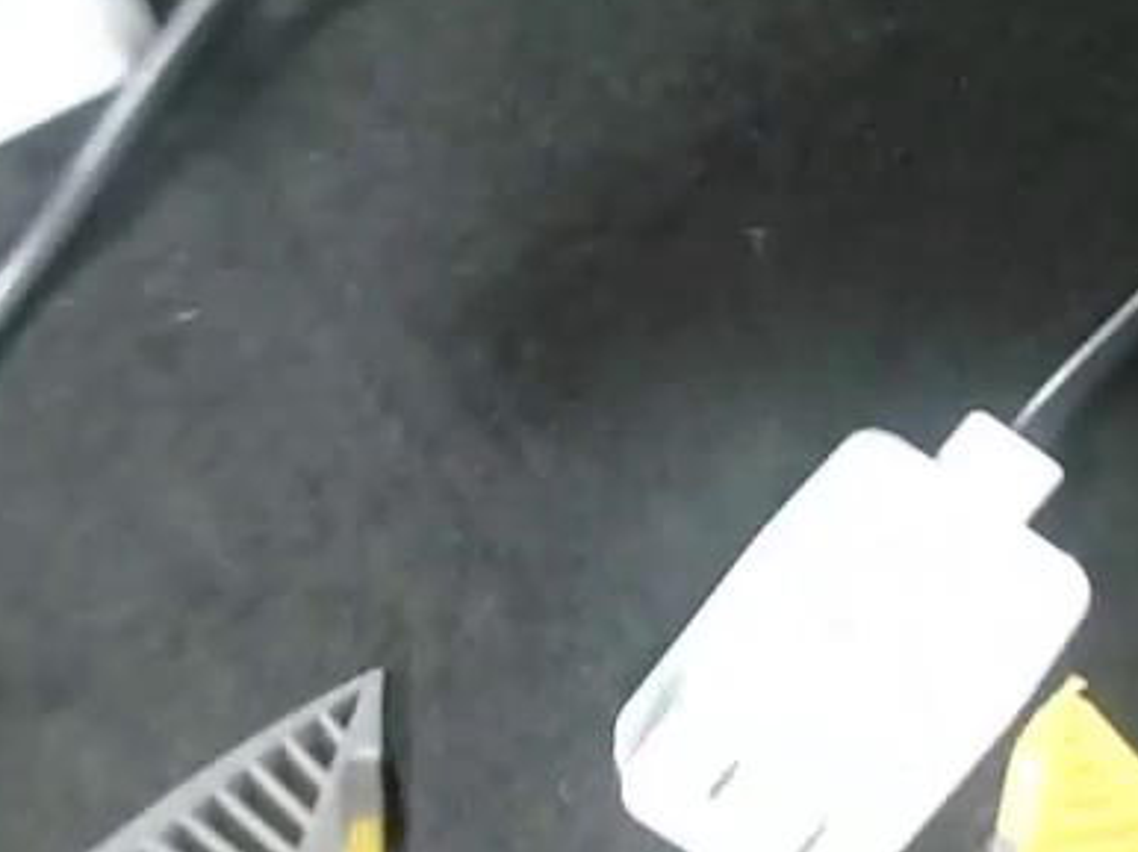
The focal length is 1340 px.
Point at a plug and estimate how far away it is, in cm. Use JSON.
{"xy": [888, 626], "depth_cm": 14.0}
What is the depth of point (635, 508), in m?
0.157
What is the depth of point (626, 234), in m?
0.151
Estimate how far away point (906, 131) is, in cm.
14.5
